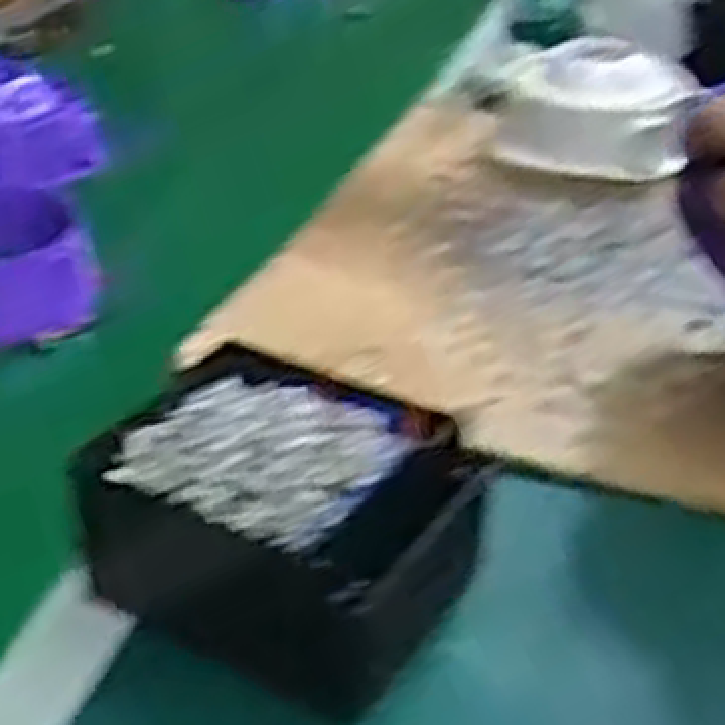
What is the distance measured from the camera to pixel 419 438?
0.621m

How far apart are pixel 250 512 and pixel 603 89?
592 millimetres

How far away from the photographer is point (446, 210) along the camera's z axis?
0.952m

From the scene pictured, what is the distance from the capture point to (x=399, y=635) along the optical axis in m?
0.581

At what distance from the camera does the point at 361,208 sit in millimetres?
973

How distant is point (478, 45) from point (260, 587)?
78.3 cm

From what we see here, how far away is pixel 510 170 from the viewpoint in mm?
1019

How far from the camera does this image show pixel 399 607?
0.583 m

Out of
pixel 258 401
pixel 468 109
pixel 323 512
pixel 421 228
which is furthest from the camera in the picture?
pixel 468 109

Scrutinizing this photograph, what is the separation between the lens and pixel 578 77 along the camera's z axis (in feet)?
3.492

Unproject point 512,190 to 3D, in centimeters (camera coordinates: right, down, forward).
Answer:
(10.4, -12.1, 101.6)

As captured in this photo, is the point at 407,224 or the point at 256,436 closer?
the point at 256,436

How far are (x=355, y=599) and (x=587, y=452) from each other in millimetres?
213

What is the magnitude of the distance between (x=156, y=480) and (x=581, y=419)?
0.817ft

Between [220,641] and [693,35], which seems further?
[693,35]

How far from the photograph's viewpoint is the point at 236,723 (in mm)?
571

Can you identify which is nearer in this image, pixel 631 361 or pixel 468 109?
pixel 631 361

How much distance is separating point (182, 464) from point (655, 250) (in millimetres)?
460

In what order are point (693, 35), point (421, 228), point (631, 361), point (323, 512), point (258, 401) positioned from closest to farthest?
1. point (323, 512)
2. point (258, 401)
3. point (631, 361)
4. point (421, 228)
5. point (693, 35)

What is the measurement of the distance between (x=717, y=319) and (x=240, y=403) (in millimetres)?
333

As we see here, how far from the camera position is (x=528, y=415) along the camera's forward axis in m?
0.764

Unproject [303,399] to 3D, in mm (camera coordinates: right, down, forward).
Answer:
(-26, 16, 641)

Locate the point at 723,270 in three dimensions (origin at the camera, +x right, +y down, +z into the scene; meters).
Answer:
(0.202, -0.052, 0.833)
